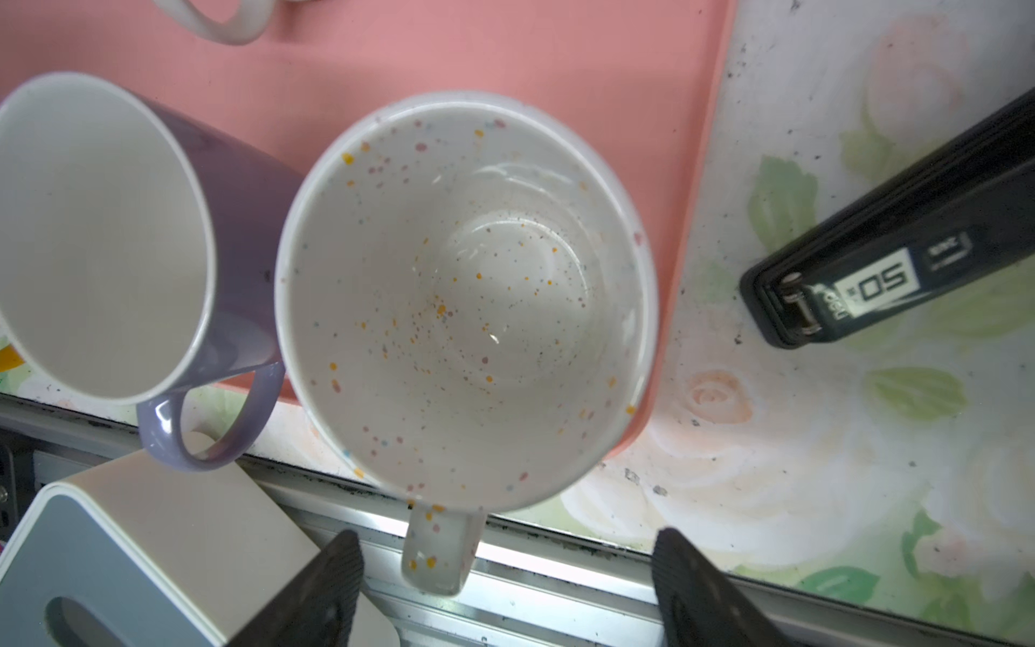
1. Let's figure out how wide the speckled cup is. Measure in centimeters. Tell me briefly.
8.7 centimetres or so.
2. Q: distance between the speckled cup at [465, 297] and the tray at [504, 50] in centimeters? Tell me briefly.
Straight line: 10.3 centimetres.
